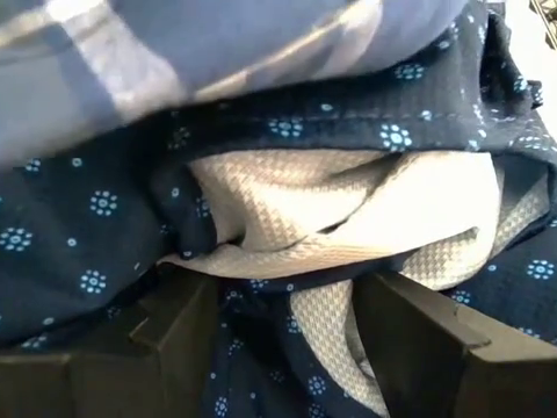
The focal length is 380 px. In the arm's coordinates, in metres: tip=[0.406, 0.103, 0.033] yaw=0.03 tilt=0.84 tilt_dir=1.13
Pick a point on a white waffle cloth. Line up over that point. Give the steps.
White waffle cloth: at (330, 337)
Going straight down, the gripper lands at: (286, 274)
Offset right in the picture ≈ 0.004 m
Offset up in the picture ≈ -0.017 m
Picture right, in the arm's axes = (cos(yaw), sin(yaw)) = (cos(0.03), sin(0.03)) = (1.000, 0.030)
Picture up, in the arm's axes = (-sin(yaw), cos(yaw)) = (-0.030, 1.000)
Move = offset right × picture right + offset up × picture up = 0.004 × (1.000, 0.030) + (-0.017) × (-0.030, 1.000) = (0.005, -0.017) m
Target = tip + move = (0.406, 0.103) + (0.005, -0.017) = (0.411, 0.086) m
Length of the move = √(0.005² + (-0.017)²) = 0.018 m
Lined up before the move (within 0.02 m)? 0.018 < 0.02, so yes
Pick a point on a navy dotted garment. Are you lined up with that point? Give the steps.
Navy dotted garment: at (266, 347)
Going straight down, the gripper lands at: (286, 274)
Offset right in the picture ≈ -0.003 m
Offset up in the picture ≈ -0.020 m
Picture right, in the arm's axes = (cos(yaw), sin(yaw)) = (cos(0.03), sin(0.03)) = (1.000, 0.030)
Picture up, in the arm's axes = (-sin(yaw), cos(yaw)) = (-0.030, 1.000)
Move = offset right × picture right + offset up × picture up = -0.003 × (1.000, 0.030) + (-0.020) × (-0.030, 1.000) = (-0.002, -0.020) m
Target = tip + move = (0.406, 0.103) + (-0.002, -0.020) = (0.404, 0.083) m
Length of the move = √((-0.002)² + (-0.020)²) = 0.02010 m
Lined up (within 0.02 m)? 0.02010 ≥ 0.02, so no
